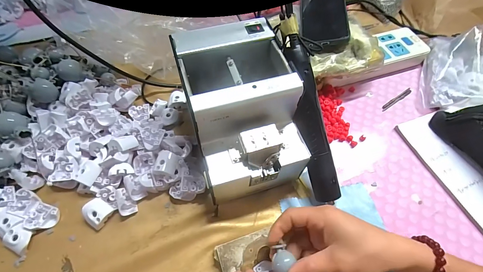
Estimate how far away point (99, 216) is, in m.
0.32
